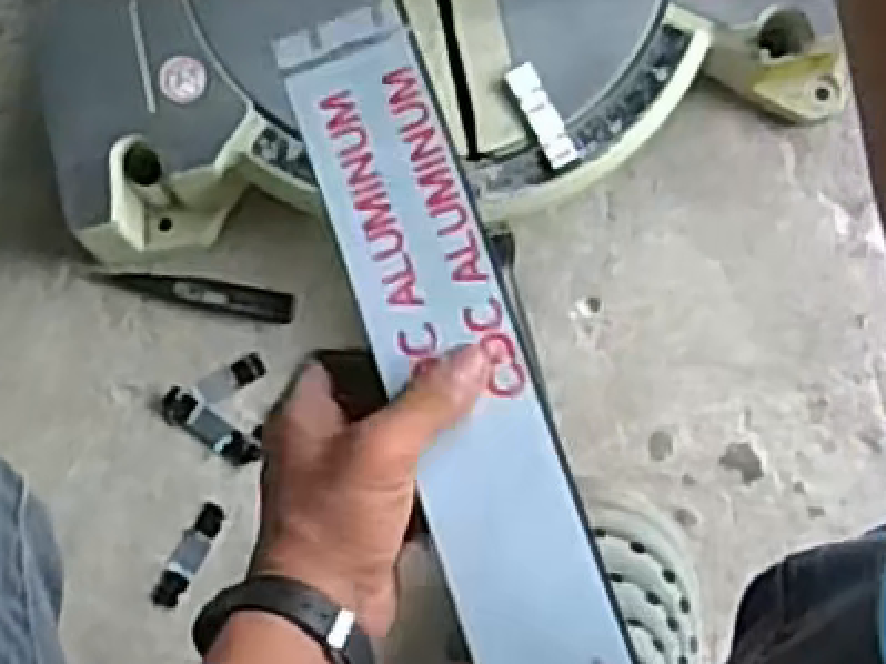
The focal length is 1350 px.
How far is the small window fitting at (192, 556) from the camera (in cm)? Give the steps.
Edges: (218, 503), (159, 608)
Physical span across the view ≈ 7.1 cm
Apparent span = √((218 − 159)² + (608 − 503)²) = 120 px
Depth = focal length × physical span / apparent span = 1350 × 7.1 / 120 = 79.9 cm
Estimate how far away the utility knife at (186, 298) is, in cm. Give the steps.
Edges: (99, 274), (295, 312)
Physical span across the view ≈ 12.0 cm
Apparent span = √((295 − 99)² + (312 − 274)²) = 200 px
Depth = focal length × physical span / apparent span = 1350 × 12.0 / 200 = 81.0 cm
